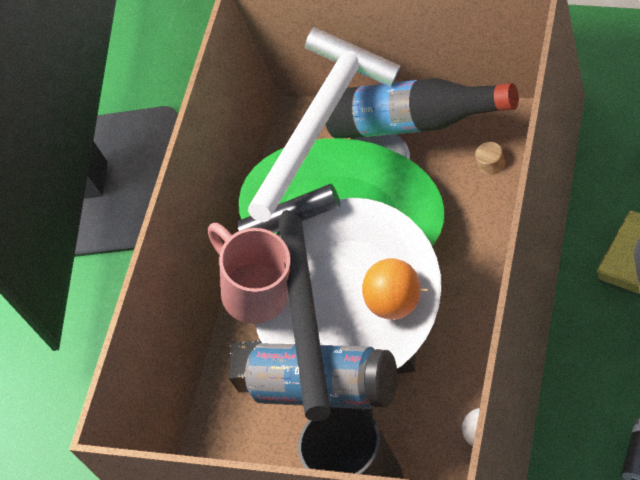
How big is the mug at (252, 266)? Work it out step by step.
Actual size ≈ 10.3 cm
Edges: (245, 229), (264, 321)
Apparent size = √((264 − 245)² + (321 − 229)²) = 94 px
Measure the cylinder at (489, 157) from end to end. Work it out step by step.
Actual size ≈ 3.8 cm
Edges: (486, 143), (494, 174)
Apparent size = √((494 − 486)² + (174 − 143)²) = 32 px
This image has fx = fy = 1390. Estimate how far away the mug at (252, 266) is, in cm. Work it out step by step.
Depth = focal length × actual size ÷ apparent size = 1390 × 10.3 ÷ 94 = 152.3 cm
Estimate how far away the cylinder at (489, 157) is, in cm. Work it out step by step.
Depth = focal length × actual size ÷ apparent size = 1390 × 3.8 ÷ 32 = 165.1 cm
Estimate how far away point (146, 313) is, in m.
1.471
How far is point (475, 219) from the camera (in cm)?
161.8
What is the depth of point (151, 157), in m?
1.796
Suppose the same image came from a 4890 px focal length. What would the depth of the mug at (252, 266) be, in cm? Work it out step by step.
Depth = focal length × actual size ÷ apparent size = 4890 × 10.3 ÷ 94 = 535.8 cm
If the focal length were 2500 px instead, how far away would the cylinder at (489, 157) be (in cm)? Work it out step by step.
Depth = focal length × actual size ÷ apparent size = 2500 × 3.8 ÷ 32 = 296.9 cm
